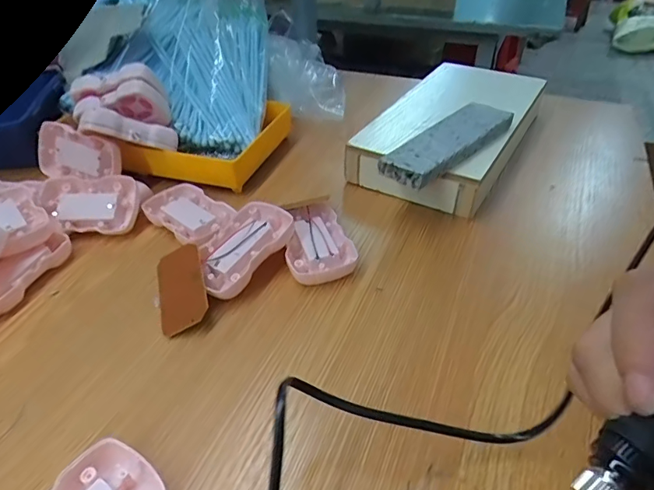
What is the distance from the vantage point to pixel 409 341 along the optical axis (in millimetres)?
306

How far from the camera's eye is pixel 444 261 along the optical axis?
0.36 meters

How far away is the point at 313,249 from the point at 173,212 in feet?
0.47

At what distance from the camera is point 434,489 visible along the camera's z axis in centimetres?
23.2

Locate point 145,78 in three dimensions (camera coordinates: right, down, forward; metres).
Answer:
(-0.178, -0.164, 0.438)

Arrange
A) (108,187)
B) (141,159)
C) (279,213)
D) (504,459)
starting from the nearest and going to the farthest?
(504,459) → (279,213) → (108,187) → (141,159)

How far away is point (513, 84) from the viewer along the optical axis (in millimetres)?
542

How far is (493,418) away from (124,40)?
532 millimetres

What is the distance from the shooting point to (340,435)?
0.838ft

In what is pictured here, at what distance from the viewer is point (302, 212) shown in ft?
1.30

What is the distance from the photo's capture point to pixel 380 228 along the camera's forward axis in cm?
42.9

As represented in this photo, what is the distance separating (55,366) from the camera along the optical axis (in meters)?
0.30

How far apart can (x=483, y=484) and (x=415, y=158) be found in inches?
9.77

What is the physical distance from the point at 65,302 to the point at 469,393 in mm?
299

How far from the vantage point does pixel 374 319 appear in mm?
322

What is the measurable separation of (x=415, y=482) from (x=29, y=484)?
206 millimetres

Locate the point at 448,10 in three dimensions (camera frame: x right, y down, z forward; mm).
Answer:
(248, -481, 915)

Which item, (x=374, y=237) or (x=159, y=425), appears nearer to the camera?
(x=159, y=425)

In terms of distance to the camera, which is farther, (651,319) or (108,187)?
(108,187)

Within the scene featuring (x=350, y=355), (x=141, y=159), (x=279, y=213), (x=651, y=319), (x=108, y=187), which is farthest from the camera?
(x=141, y=159)

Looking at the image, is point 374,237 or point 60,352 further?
point 374,237

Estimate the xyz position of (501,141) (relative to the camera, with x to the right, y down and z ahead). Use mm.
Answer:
(164, -98, 421)

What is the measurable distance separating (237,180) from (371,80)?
1.081 feet
